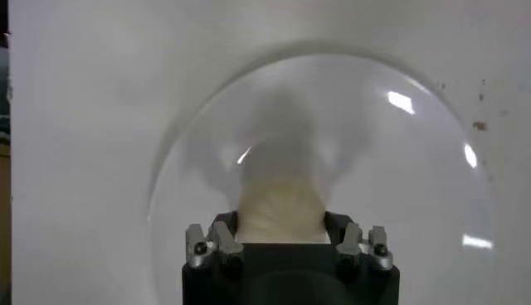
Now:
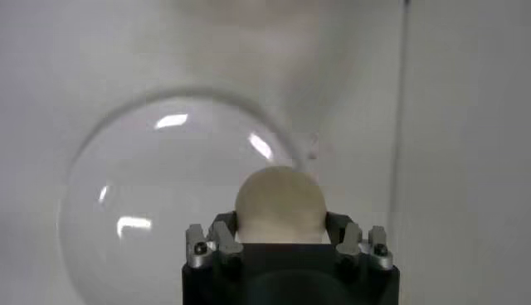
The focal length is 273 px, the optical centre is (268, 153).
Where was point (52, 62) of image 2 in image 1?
[108, 28]
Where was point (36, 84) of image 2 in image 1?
[92, 61]
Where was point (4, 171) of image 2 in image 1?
[69, 186]
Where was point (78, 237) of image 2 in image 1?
[169, 266]
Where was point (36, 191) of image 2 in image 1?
[111, 209]
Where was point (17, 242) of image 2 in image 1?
[98, 276]
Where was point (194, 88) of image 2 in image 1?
[300, 45]
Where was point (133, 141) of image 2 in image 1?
[225, 130]
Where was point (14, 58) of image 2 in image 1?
[60, 28]
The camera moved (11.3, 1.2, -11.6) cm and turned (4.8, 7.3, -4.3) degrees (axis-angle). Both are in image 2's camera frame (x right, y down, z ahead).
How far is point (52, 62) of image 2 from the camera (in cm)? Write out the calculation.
Same point in image 1: (108, 28)
Lens distortion: small
With the camera's turn undone = (108, 28) rotated by (-4.8, -7.3, 4.3) degrees = (74, 32)
Disparity in y = 32 - 62 = -30 px
Pixels from centre = 32 - 153 = -121 px
Depth = (focal length * move down - pixels from centre * move ahead) / disparity = (273 * 1.2 - (-121) * (-11.6)) / (-30) = (327.6 - 1403.6) / (-30) = -1076 / (-30) = 35.9 cm
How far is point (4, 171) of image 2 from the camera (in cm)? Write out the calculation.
Same point in image 1: (69, 186)
Lens distortion: small
With the camera's turn undone = (69, 186) rotated by (-4.8, -7.3, 4.3) degrees = (4, 196)
Disparity in y = 196 - 171 = 25 px
Pixels from centre = 196 - 153 = 43 px
Depth = (focal length * move down - pixels from centre * move ahead) / disparity = (273 * 1.2 - 43 * (-11.6)) / 25 = (327.6 - (-498.8)) / 25 = 826.4 / 25 = 33.1 cm
